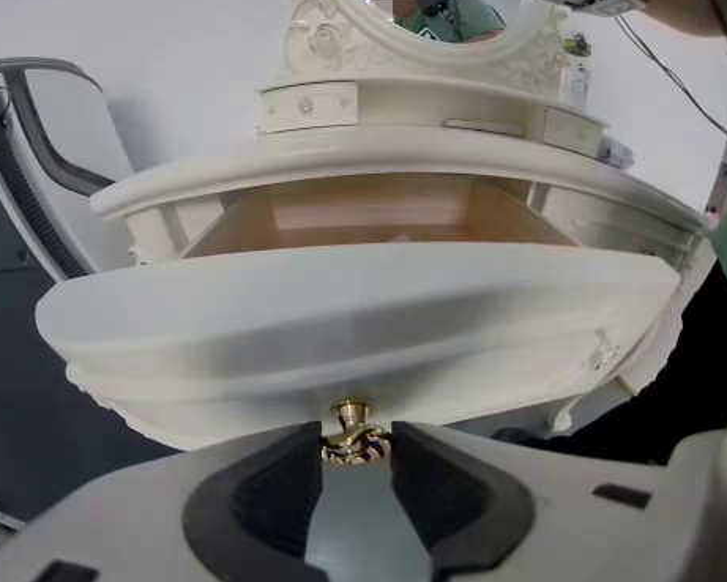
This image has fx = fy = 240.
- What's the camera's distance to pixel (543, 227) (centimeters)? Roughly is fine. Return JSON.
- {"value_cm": 19}
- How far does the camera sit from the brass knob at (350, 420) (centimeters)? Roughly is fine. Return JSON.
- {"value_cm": 10}
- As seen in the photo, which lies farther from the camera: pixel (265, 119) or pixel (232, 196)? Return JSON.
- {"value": "pixel (265, 119)"}
